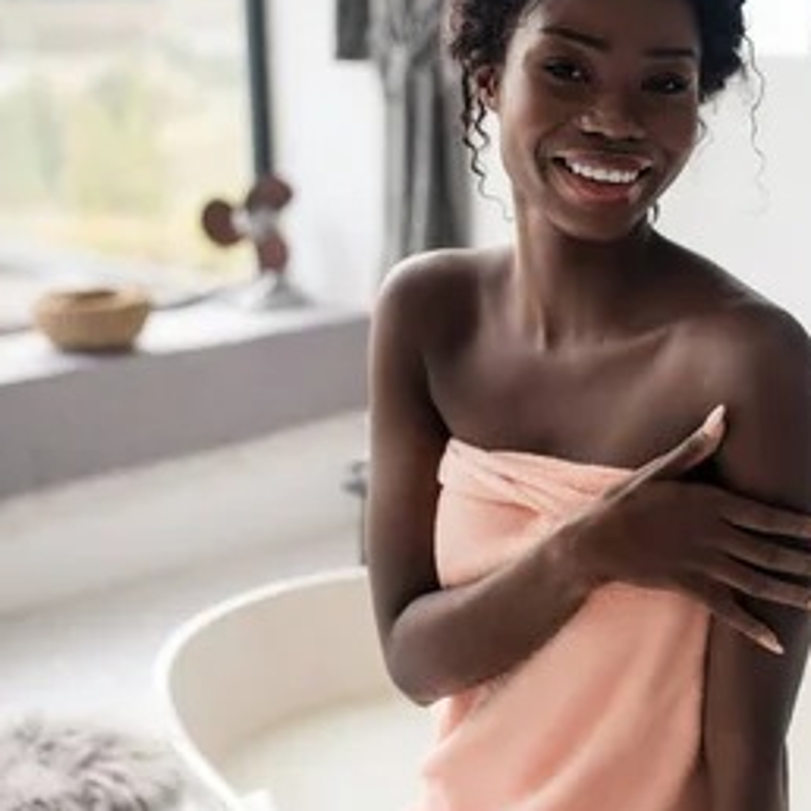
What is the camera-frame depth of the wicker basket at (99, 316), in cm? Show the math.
Edge pixels: (33, 310), (152, 310)
Actual size parallel to the image plane: about 25.3 cm
Apparent size = 152 - 33 = 119 px
Focal length: about 1770 px
Distance = focal length * actual size / apparent size = 1770 * 25.3 / 119 = 376.3 cm
